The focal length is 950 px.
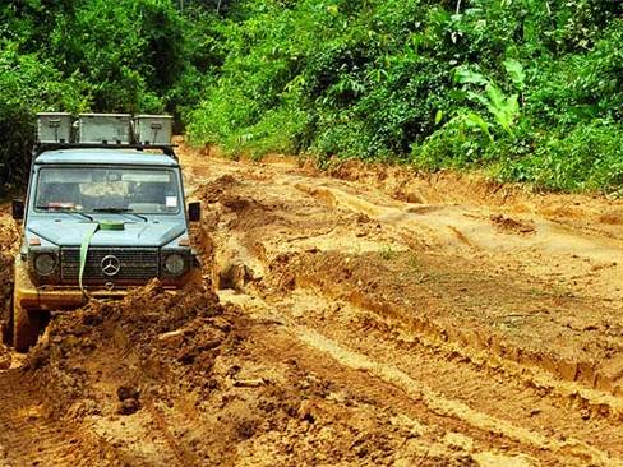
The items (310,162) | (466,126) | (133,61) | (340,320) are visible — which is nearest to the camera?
(340,320)

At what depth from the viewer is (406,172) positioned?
1844 centimetres

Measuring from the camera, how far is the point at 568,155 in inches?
578

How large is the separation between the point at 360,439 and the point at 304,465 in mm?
430

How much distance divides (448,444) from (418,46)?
16.9m

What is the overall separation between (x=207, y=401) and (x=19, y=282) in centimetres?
275

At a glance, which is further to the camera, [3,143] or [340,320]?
[3,143]

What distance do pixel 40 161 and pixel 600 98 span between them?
10028 mm

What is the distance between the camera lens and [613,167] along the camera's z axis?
1385cm

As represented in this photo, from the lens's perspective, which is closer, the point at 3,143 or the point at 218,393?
the point at 218,393

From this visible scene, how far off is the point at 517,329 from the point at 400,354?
3.51 feet

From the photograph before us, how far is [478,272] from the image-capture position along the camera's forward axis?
10.5 meters

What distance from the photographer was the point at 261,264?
12686 mm

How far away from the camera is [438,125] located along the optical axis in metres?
19.0

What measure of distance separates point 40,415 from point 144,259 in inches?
82.4

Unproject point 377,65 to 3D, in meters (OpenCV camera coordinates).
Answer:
(1.60, -4.10, 23.18)

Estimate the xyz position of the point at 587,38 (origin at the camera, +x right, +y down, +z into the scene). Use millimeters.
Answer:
(5106, -3600, 17714)

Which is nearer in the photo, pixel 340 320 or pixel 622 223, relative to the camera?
pixel 340 320

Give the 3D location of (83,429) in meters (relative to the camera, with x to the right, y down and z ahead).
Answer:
(-1.61, 1.38, 6.61)

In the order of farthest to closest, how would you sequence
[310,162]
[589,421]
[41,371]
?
[310,162], [41,371], [589,421]

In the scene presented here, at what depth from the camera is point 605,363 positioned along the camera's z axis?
701 centimetres

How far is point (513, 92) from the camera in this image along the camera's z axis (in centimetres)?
1775

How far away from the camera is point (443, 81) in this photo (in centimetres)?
1954
